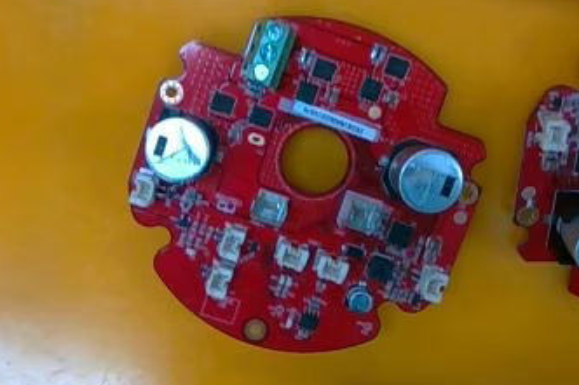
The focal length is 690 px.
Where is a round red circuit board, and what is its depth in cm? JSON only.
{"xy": [208, 155], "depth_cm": 16.7}
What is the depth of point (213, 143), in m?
0.178
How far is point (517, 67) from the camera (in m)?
0.180
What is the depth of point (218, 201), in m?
0.185
